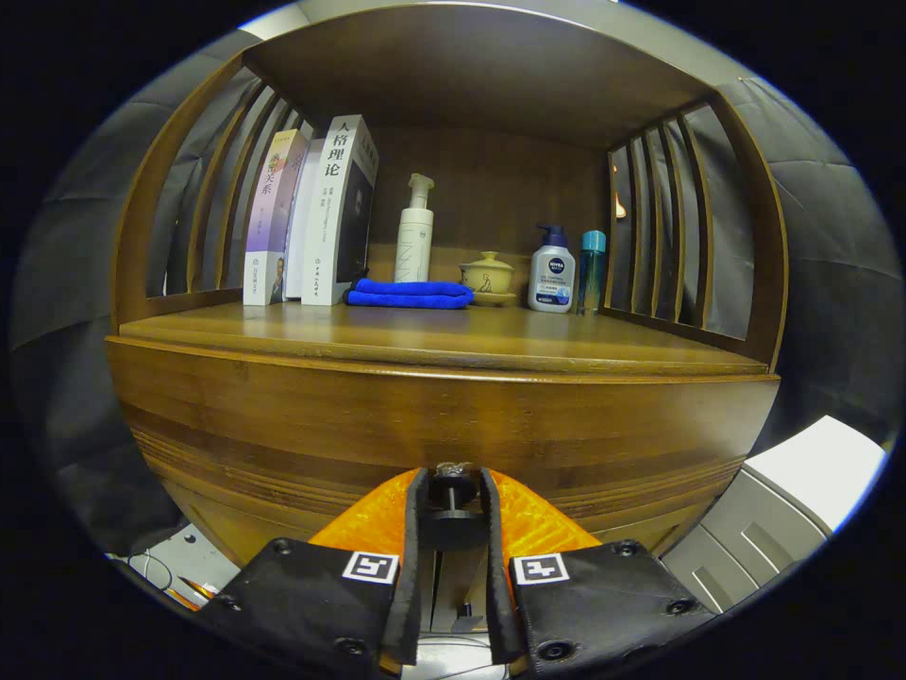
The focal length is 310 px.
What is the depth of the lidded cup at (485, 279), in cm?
40.1
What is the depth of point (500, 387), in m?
0.146
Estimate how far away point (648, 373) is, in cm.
16.4
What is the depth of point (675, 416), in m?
0.159
